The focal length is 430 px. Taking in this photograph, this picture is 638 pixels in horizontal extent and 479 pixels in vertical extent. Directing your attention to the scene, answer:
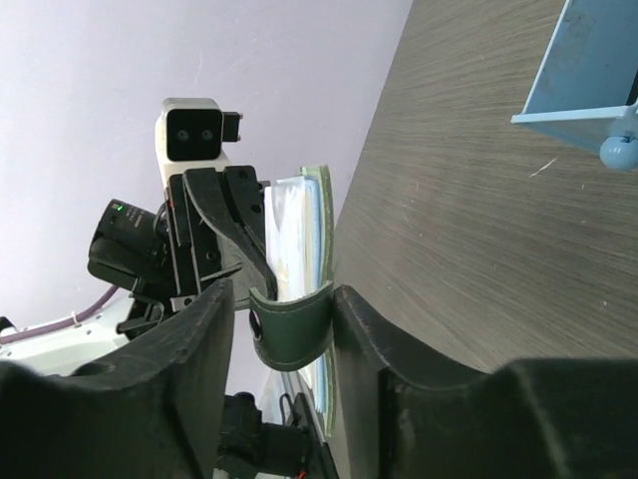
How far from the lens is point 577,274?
0.269m

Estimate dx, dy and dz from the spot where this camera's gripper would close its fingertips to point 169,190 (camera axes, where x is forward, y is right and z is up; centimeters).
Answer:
(14.4, -9.1, 5.2)

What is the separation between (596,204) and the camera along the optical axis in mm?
270

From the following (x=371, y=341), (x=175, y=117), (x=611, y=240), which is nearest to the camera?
(x=371, y=341)

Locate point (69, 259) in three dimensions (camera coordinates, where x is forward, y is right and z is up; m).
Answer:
(0.744, -0.450, -0.037)

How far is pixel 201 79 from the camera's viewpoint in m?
0.713

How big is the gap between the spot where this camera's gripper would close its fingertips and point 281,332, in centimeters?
1.7

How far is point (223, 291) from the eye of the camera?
12.6cm

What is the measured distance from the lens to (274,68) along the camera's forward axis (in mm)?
731

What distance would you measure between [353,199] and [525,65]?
1.158ft

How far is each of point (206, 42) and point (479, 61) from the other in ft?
1.503

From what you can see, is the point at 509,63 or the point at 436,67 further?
the point at 436,67

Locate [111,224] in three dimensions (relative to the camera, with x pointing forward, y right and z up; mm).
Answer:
(340, -170, 13)

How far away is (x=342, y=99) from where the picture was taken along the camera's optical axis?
0.767 meters

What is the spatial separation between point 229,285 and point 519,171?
0.283 meters

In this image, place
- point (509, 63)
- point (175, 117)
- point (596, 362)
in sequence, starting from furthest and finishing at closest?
point (509, 63) → point (175, 117) → point (596, 362)

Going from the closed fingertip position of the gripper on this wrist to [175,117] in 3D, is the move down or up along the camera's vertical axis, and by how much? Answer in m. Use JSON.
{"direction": "up", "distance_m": 0.104}

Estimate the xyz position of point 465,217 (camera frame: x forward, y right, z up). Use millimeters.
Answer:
(395, 130, 20)

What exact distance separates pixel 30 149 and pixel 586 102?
77.3 centimetres

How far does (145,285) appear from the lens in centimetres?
36.3

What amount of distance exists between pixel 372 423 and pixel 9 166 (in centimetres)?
82.1

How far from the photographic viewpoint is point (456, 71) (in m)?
0.481

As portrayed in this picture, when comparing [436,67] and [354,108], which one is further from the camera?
[354,108]

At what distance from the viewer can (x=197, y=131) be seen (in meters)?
0.311

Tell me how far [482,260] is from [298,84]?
20.18 inches

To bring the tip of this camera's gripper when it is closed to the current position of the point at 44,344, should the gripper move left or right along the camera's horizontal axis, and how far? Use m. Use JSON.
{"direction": "left", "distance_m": 0.255}
